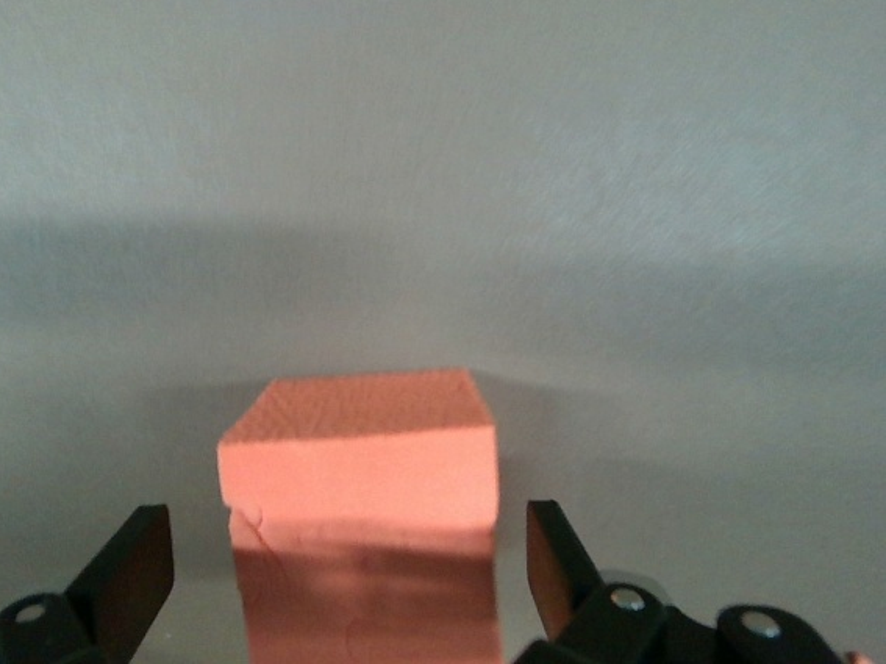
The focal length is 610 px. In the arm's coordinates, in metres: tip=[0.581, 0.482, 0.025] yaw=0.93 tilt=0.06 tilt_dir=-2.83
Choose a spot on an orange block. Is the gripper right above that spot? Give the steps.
Orange block: pixel (360, 453)
Where the gripper would land: (350, 511)
Error right in the image ≈ 0.006 m
Error up in the image ≈ 0.028 m
Image right, in the arm's axes = (cos(yaw), sin(yaw)) = (cos(0.93), sin(0.93)) = (0.598, 0.802)
Image up, in the arm's axes = (-sin(yaw), cos(yaw)) = (-0.802, 0.598)
Move = error right * image right + error up * image up = 0.006 * (0.598, 0.802) + 0.028 * (-0.802, 0.598) = (-0.019, 0.022) m
New position = tip + move = (0.581, 0.482) + (-0.019, 0.022) = (0.562, 0.504) m
Length of the move = sqrt((-0.019)^2 + 0.022^2) = 0.029 m
Lined up (within 0.02 m)? 0.029 >= 0.02, so no
